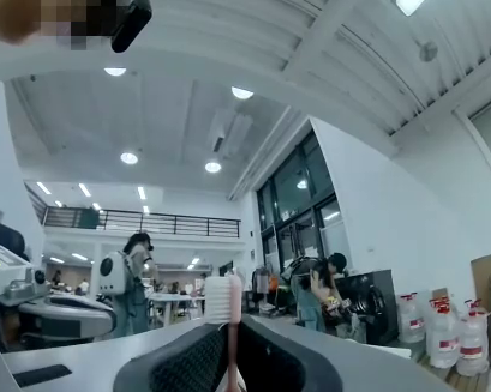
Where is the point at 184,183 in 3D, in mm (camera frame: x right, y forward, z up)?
(-2405, 6951, 518)

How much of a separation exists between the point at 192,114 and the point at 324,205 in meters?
4.289

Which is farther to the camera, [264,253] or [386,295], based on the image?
[264,253]

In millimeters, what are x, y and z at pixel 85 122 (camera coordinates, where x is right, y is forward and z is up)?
(-4823, 4362, 2492)

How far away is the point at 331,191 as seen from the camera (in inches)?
145.32

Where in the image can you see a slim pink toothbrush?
(230, 385)

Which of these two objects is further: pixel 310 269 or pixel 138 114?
pixel 138 114

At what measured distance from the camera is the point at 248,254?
6269mm

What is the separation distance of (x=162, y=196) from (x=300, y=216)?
17.546 feet

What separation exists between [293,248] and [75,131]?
7.671 metres

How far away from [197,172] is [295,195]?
3.937 m

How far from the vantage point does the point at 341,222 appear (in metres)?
3.448

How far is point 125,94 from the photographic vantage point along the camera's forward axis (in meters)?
4.054

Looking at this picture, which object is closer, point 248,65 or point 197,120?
point 248,65

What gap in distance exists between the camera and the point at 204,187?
7.398 metres

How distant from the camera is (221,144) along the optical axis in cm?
560.4

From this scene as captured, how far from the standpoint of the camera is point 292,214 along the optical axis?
477.8 cm

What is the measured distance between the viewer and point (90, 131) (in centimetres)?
464.5
